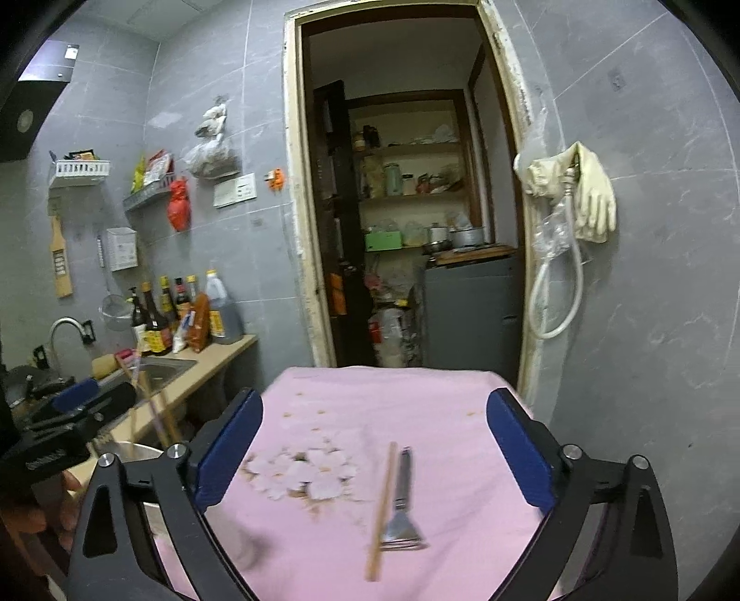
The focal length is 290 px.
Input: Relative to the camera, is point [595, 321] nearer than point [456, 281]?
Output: yes
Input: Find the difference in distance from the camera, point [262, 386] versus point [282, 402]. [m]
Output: about 0.485 metres
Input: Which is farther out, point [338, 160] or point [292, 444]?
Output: point [338, 160]
